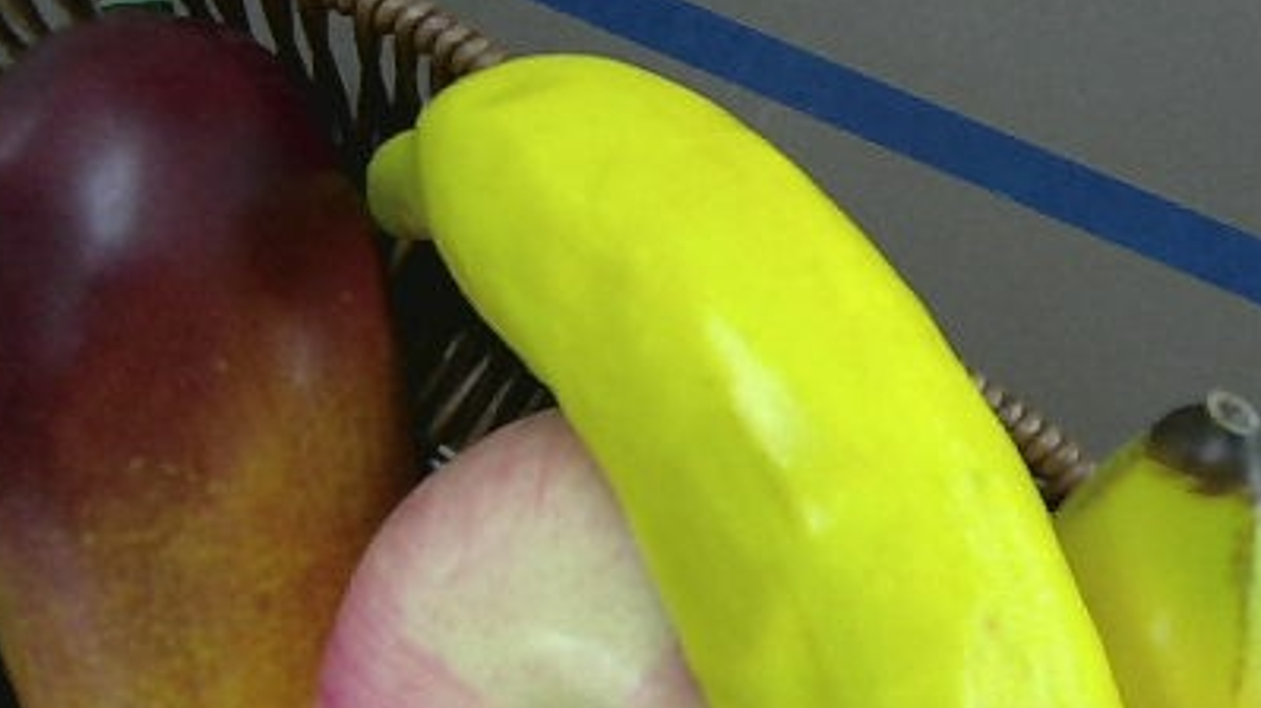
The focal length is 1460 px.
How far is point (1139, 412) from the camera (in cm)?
24.3
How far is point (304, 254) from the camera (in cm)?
19.7
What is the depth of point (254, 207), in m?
0.193
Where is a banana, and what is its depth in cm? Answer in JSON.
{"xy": [835, 513], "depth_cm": 14.9}
